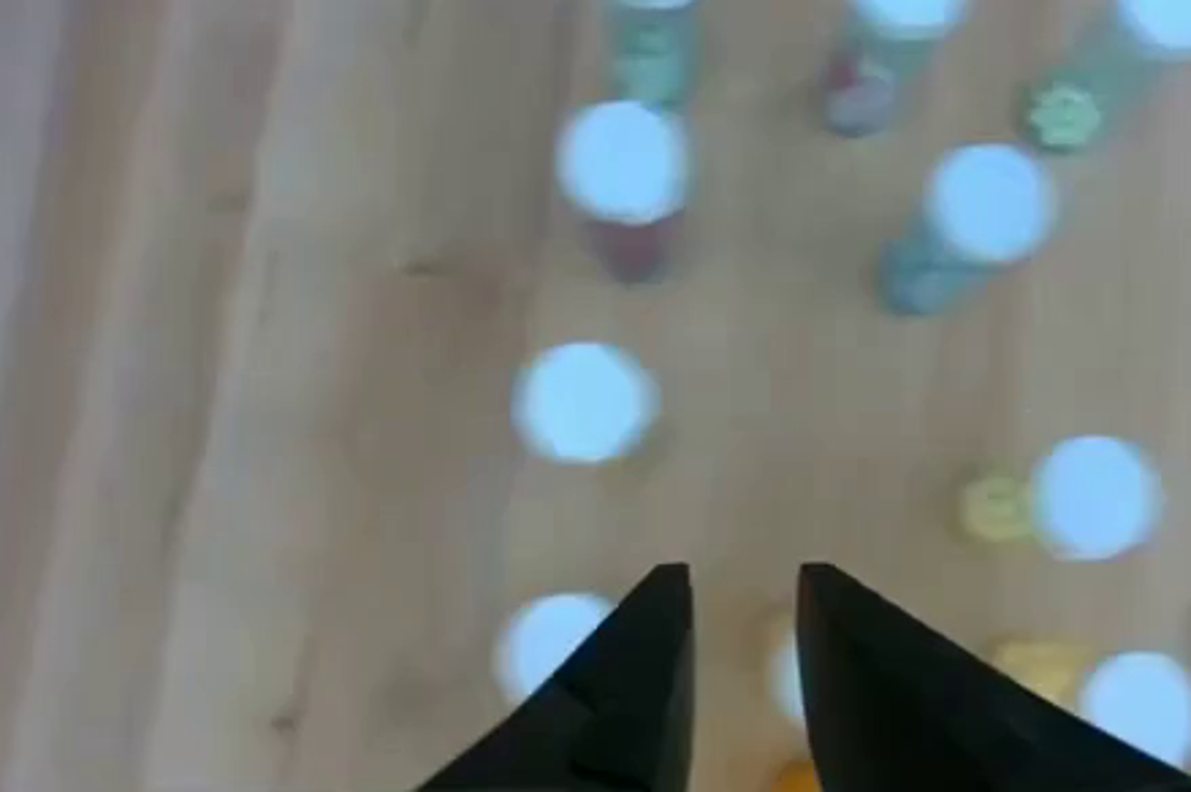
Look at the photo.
For a two-finger grasp, how wide is the white cap @ (625, 145)?
A: 15 millimetres
B: 29 millimetres
-> B
What's the distance to the white cap @ (625, 145) from the camera position?
A: 194 millimetres
B: 528 millimetres
C: 320 millimetres
D: 870 millimetres
-> A
